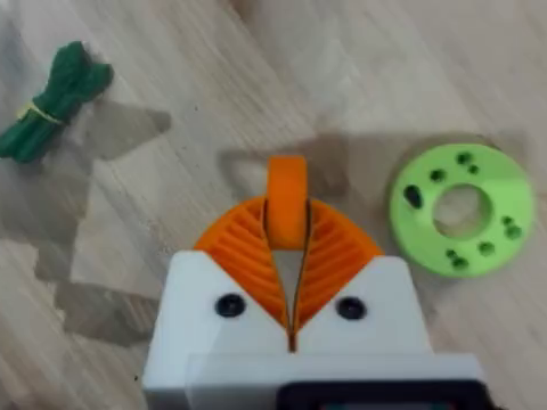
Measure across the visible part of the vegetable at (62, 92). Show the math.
Physical size ≈ 9.1 cm
Opposite edges: (11, 157), (91, 58)
Size in pixels = √((91 - 11)² + (157 - 58)²) = 127 px
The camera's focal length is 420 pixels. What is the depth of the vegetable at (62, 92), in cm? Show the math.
Distance = focal length × physical size / size in pixels = 420 × 9.1 / 127 = 30.1 cm
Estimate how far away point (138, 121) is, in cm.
30.2
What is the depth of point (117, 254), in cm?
31.6
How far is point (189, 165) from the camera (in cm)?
30.2
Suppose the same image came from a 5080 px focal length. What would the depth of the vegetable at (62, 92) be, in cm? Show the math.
Distance = focal length × physical size / size in pixels = 5080 × 9.1 / 127 = 364.0 cm
